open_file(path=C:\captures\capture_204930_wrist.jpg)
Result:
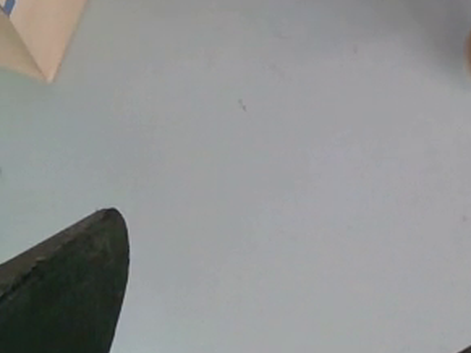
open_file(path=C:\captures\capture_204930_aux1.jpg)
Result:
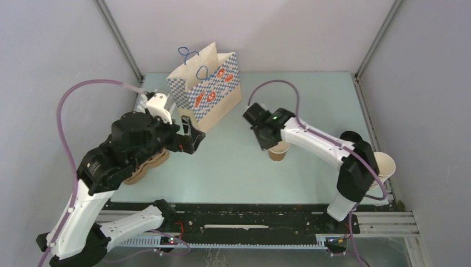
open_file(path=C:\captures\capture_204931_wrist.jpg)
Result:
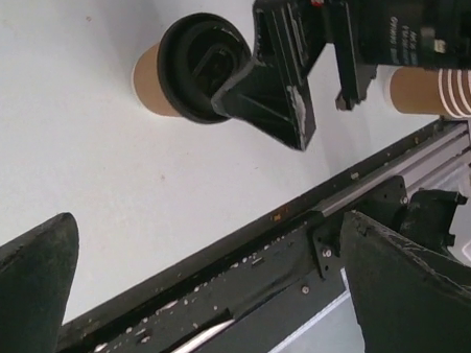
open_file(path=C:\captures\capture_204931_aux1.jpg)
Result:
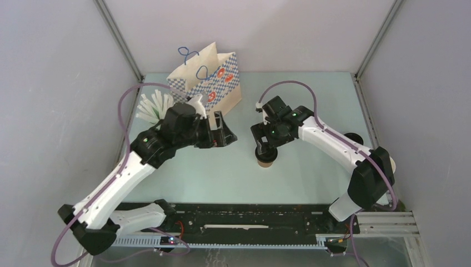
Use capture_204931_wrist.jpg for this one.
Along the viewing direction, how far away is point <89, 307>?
Somewhere near 404 mm.

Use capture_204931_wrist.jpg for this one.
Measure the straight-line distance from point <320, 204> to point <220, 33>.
They're about 299 mm apart.

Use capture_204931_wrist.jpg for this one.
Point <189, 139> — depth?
Somewhere near 461 mm.

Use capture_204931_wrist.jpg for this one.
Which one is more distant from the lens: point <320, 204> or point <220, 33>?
point <320, 204>

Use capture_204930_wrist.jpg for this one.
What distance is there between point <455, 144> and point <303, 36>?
Straight line: 152 mm.

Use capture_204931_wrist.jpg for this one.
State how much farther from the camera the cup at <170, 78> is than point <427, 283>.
Looks like 248 mm.

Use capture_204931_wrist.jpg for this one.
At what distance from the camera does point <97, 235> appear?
406 mm or so.

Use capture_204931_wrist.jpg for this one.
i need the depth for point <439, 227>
Maybe 491 mm.

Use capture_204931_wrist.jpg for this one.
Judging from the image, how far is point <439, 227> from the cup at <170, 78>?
Best guess: 334 mm.

